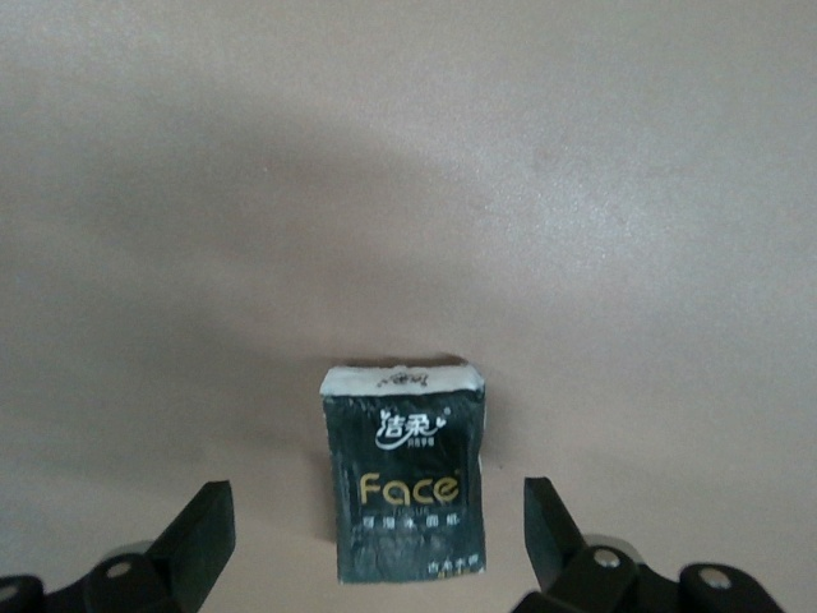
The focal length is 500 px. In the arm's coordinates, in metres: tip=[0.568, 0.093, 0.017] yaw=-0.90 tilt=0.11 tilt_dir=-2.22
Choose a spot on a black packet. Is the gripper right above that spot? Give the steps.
Black packet: pixel (405, 488)
Going straight down, the gripper lands at: (379, 488)
Error right in the image ≈ 0.009 m
Error up in the image ≈ 0.006 m
Image right, in the arm's axes = (cos(yaw), sin(yaw)) = (cos(-0.90), sin(-0.90)) = (0.622, -0.783)
Image up, in the arm's axes = (-sin(yaw), cos(yaw)) = (0.783, 0.622)
Move = error right * image right + error up * image up = 0.009 * (0.622, -0.783) + 0.006 * (0.783, 0.622) = (0.010, -0.003) m
Target = tip + move = (0.568, 0.093) + (0.010, -0.003) = (0.578, 0.090) m
Length of the move = sqrt(0.010^2 + (-0.003)^2) = 0.010 m
Lined up (within 0.02 m)? 0.010 < 0.02, so yes
